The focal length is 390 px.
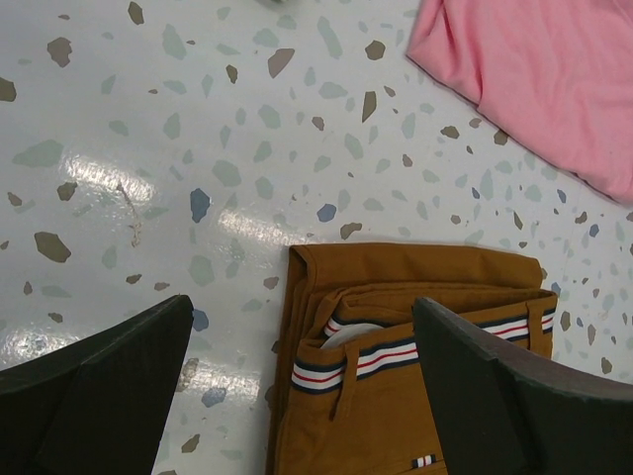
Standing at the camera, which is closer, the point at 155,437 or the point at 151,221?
the point at 155,437

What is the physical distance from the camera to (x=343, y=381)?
0.23m

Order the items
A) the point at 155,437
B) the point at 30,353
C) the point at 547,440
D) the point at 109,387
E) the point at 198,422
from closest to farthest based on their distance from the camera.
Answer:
the point at 547,440
the point at 109,387
the point at 155,437
the point at 30,353
the point at 198,422

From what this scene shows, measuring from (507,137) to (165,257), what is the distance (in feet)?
1.00

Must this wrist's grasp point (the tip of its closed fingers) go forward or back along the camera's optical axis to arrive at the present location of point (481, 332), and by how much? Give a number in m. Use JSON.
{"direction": "back", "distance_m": 0.043}

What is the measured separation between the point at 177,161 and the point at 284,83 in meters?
0.09

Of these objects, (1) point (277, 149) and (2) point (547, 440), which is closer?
(2) point (547, 440)

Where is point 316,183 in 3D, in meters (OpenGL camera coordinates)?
(-0.004, 0.041, -0.278)

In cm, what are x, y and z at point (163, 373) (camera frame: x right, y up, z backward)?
(-5.0, -4.2, -12.0)

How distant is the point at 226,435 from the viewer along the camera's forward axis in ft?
0.82

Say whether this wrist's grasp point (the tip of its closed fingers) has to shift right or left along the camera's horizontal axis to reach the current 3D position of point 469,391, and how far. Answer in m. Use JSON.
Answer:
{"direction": "right", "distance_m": 0.044}

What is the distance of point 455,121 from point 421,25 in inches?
3.20

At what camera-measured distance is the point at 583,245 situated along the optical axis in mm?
382

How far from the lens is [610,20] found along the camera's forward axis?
372 mm

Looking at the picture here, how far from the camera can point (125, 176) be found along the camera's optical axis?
23.2 cm

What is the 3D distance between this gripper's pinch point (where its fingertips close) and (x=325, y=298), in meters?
0.09

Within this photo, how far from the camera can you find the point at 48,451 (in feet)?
0.23

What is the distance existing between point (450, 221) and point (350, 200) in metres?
0.09

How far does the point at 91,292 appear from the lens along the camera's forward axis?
224 millimetres

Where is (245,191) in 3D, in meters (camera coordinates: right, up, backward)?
(-0.052, 0.033, -0.259)

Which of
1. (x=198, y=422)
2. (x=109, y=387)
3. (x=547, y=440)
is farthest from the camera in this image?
(x=198, y=422)

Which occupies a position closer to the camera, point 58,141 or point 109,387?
point 109,387

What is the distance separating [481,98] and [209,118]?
0.731ft

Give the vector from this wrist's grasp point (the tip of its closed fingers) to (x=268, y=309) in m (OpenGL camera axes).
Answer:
(-0.029, -0.022, -0.115)

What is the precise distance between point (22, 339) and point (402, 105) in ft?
0.97

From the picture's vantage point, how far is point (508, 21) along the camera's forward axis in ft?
1.09

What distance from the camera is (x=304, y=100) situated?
27.6cm
